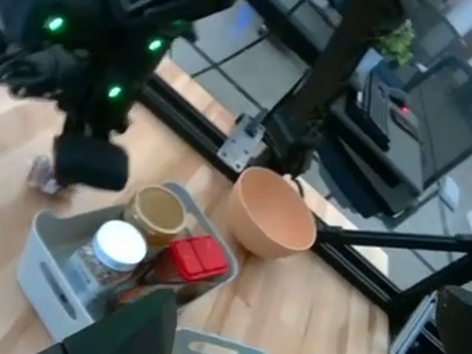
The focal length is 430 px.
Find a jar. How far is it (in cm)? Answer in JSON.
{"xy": [101, 264], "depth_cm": 36.5}
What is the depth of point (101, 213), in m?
0.454
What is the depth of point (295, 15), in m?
1.052
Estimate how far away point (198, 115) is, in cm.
74.7
